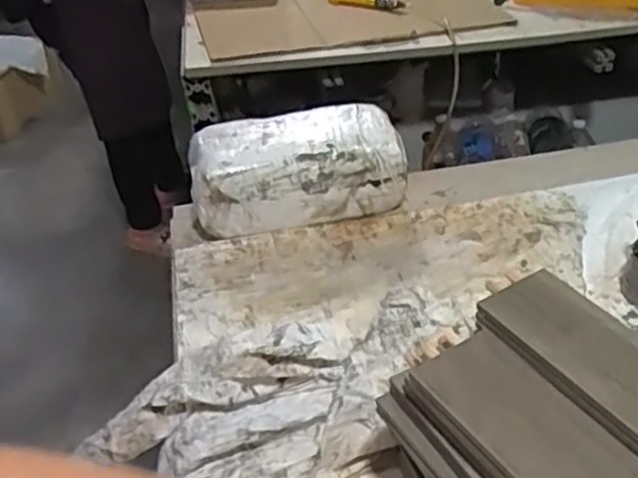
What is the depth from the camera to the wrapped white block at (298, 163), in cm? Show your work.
Edges: (191, 188), (406, 152)
Actual size parallel to the image plane ≈ 26.6 cm
Apparent size = √((406 − 191)² + (188 − 152)²) = 218 px
Focal length ≈ 700 px
Distance = focal length × actual size ÷ apparent size = 700 × 26.6 ÷ 218 = 85.4 cm
